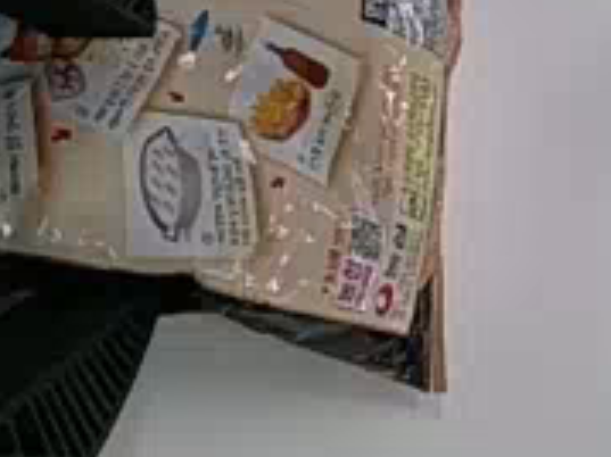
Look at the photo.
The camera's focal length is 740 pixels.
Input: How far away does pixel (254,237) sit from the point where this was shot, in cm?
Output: Around 17.2 cm.
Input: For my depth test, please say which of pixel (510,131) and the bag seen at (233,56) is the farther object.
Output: Pixel (510,131) is deeper.
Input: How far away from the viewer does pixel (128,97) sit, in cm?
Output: Pixel (128,97) sits about 17.0 cm away.
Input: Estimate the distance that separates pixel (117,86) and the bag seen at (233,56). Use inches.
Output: Around 1.2 in.
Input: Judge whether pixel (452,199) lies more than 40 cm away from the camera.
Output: No
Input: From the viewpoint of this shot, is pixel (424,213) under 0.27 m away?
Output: Yes
